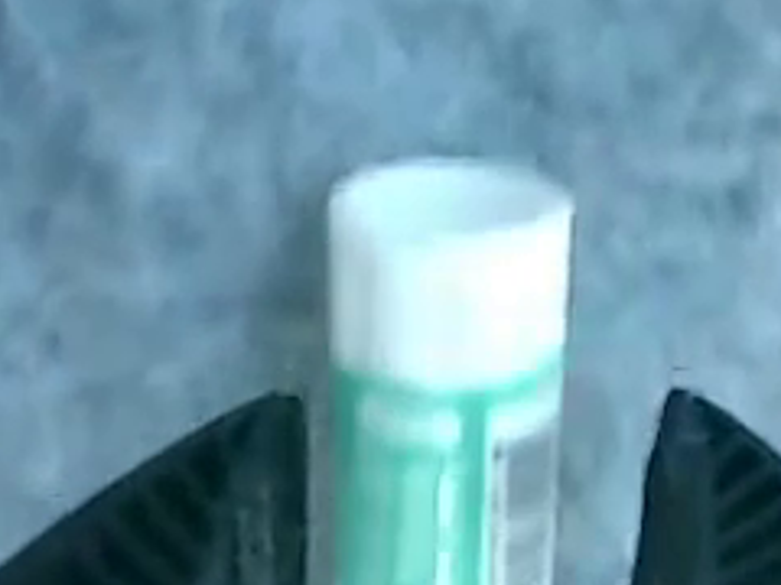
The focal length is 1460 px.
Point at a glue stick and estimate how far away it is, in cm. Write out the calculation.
Location: (447, 326)
Edge pixels: (333, 550), (551, 550)
Span in pixels = 551 − 333 = 218 px
Real span ≈ 1.8 cm
Depth = focal length × real span / span in pixels = 1460 × 1.8 / 218 = 12.1 cm
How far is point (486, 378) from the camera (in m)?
0.112
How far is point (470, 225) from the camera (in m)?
0.112
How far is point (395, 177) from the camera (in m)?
0.126
